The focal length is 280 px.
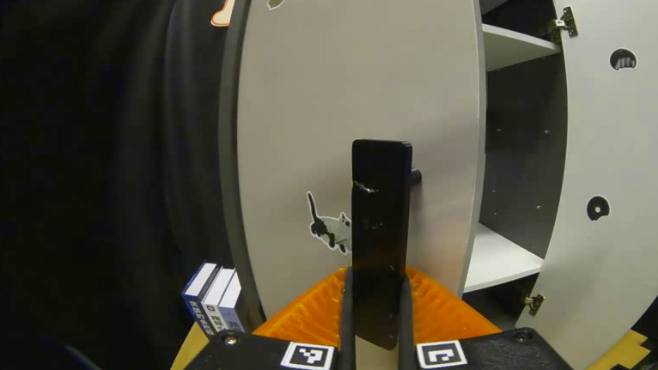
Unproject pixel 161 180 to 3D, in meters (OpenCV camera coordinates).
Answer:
(-0.465, 0.003, 0.658)

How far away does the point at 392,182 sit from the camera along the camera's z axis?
0.111 m

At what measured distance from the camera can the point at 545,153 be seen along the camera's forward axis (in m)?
0.360

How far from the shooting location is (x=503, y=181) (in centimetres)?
49.7

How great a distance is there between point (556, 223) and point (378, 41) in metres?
0.431

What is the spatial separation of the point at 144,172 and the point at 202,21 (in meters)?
0.479

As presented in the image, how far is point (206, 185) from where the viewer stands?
26.96 inches

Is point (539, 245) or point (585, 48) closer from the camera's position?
point (585, 48)

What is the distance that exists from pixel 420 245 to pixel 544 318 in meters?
0.444

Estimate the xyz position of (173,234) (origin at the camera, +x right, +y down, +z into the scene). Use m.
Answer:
(-0.453, 0.175, 0.695)

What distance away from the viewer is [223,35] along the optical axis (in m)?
0.592

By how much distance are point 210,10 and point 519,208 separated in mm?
941

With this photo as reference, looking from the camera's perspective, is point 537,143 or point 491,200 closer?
point 537,143

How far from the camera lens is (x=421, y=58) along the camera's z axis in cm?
12.5

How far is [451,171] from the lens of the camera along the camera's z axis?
5.11 inches

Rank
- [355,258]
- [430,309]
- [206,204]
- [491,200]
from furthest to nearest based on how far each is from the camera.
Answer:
[206,204] → [491,200] → [355,258] → [430,309]

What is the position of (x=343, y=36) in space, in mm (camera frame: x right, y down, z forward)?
(6, -105, 148)

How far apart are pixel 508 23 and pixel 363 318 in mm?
614

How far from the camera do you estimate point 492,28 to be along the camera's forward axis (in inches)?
10.45

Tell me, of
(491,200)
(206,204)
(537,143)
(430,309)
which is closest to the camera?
(430,309)

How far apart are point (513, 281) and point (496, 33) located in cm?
52.8

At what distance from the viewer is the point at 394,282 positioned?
12.1 centimetres

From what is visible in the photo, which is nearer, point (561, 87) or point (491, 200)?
point (561, 87)
